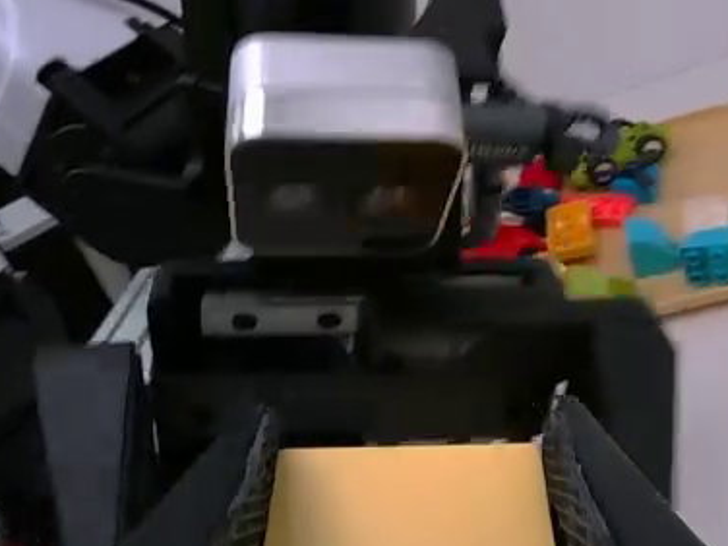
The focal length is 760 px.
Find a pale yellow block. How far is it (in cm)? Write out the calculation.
Pixel: (397, 531)
Edge pixels: (268, 531), (550, 531)
Apparent span = 550 - 268 = 282 px
Actual span ≈ 3.0 cm
Depth = focal length * actual span / apparent span = 760 * 3.0 / 282 = 8.1 cm
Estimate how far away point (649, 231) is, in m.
0.54
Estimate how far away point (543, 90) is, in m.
0.85
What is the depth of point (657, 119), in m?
0.76
